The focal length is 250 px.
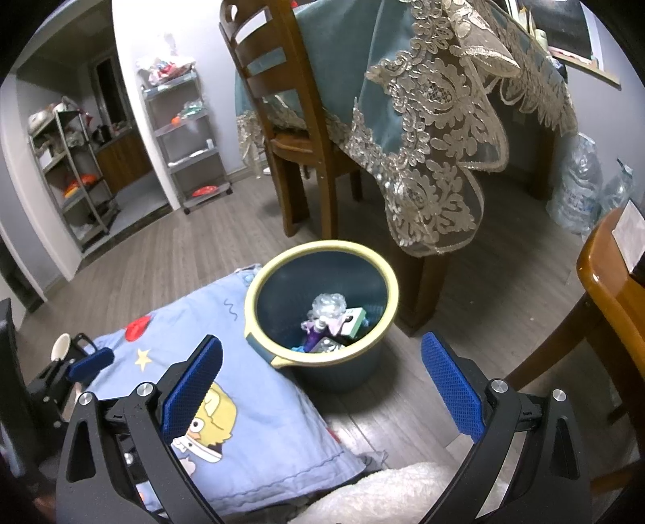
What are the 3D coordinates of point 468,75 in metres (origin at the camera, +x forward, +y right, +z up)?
(0.180, 0.163, 0.214)

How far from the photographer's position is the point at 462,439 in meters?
0.38

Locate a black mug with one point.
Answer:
[67, 349]

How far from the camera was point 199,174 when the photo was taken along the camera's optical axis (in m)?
1.42

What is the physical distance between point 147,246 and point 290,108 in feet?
3.93

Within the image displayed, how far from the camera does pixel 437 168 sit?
0.29 metres

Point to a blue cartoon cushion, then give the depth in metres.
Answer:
(250,423), 0.288 metres

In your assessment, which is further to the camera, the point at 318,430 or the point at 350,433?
the point at 350,433

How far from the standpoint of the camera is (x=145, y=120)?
3.402 feet

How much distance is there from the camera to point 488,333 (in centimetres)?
55.4

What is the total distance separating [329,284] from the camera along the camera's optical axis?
22.10 inches

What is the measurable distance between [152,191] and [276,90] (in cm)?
231.0

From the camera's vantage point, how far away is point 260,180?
1.53m

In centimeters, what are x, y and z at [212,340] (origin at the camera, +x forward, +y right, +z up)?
(10.1, -5.0, -3.4)

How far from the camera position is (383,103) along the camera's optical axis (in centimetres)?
30.1

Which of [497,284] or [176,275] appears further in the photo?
[176,275]

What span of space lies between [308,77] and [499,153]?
0.38m

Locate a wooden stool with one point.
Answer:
[605, 290]

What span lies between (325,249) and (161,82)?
1.37 m

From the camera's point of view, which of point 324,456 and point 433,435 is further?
point 433,435
